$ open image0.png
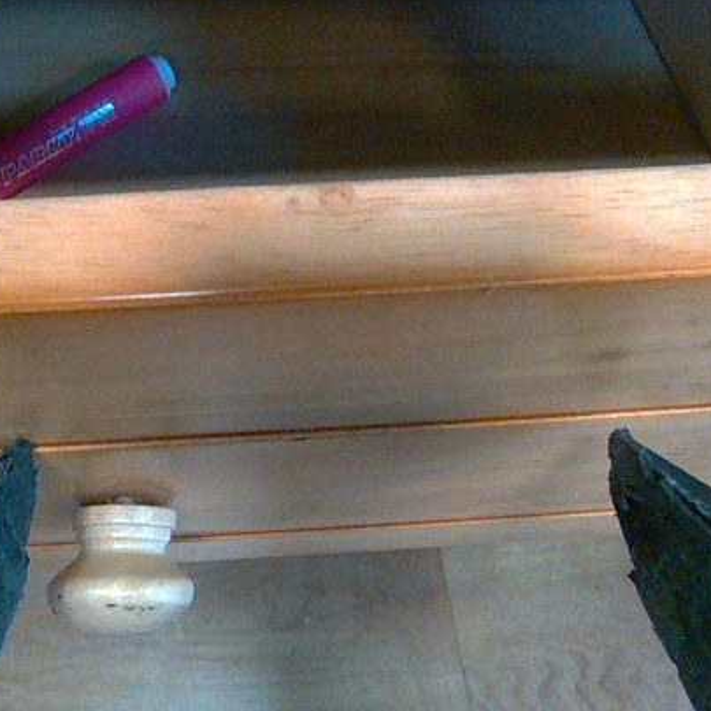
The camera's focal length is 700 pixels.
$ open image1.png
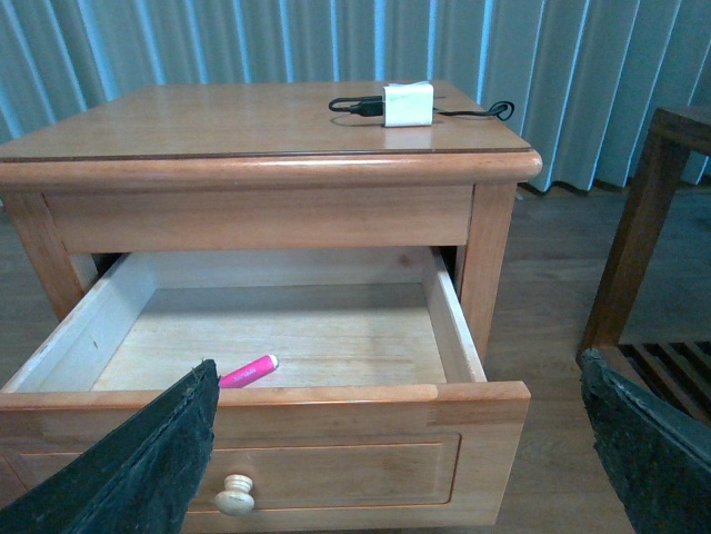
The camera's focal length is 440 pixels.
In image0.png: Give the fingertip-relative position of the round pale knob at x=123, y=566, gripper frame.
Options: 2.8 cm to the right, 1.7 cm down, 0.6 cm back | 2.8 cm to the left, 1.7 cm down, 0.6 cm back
2.8 cm to the left, 1.7 cm down, 0.6 cm back
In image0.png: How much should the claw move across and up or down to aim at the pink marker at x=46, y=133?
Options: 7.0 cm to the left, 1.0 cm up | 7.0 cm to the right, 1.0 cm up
7.0 cm to the left, 1.0 cm up
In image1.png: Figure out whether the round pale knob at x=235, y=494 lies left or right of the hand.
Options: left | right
left
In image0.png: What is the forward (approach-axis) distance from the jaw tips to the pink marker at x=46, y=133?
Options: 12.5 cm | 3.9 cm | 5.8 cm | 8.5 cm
12.5 cm
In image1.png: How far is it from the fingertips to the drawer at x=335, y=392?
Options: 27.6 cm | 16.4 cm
16.4 cm
